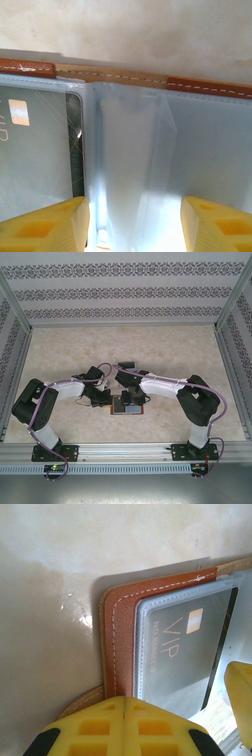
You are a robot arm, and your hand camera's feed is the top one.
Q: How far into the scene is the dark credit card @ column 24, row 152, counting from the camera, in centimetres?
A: It's roughly 9.9 cm from the lens.
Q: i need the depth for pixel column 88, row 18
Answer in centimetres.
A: I'd estimate 7.6 cm.
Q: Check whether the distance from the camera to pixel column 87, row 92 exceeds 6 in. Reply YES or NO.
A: NO
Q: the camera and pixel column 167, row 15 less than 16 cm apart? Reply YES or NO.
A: YES
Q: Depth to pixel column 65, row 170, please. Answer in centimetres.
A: It's about 9.8 cm away.
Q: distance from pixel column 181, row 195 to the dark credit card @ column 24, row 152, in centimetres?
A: Around 7.7 cm, point to point.
